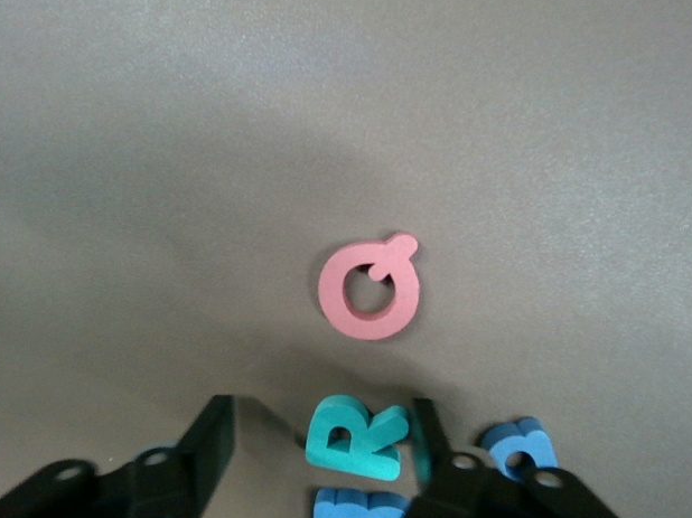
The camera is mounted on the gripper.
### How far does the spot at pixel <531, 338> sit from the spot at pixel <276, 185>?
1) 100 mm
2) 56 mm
1

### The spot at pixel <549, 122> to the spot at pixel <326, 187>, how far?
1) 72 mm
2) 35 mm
1

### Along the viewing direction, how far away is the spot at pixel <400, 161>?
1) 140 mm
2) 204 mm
1

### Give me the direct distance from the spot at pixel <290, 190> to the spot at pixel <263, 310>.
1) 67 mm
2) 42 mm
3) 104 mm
2

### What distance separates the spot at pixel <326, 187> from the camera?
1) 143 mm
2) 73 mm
1

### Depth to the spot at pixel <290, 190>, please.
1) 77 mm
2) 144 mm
2

